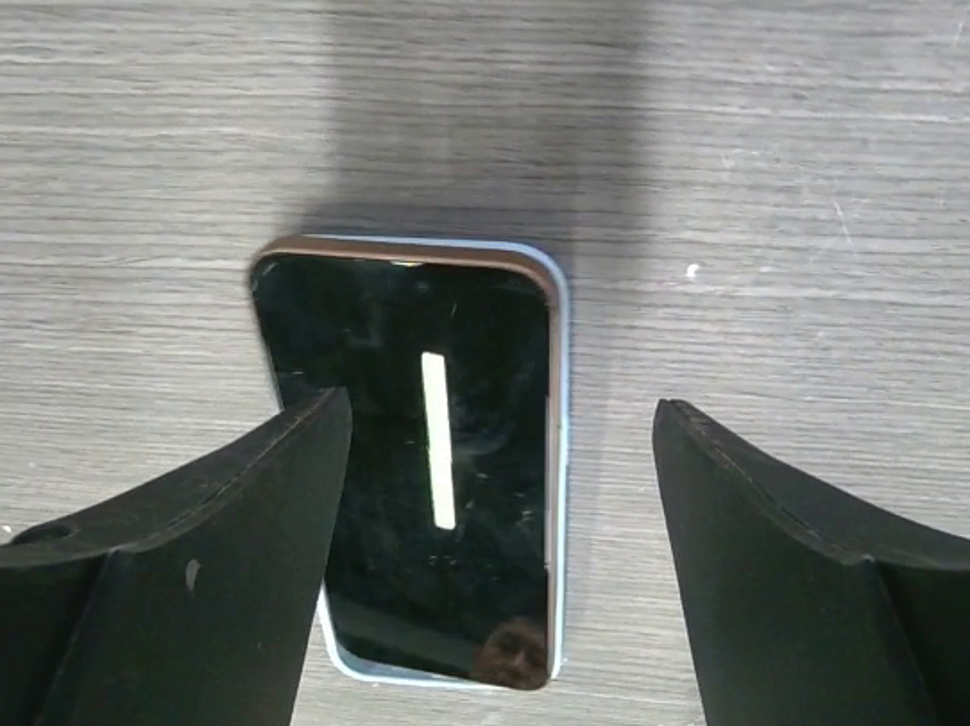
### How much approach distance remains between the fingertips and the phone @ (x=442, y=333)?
around 1.1 in

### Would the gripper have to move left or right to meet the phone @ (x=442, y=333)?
left

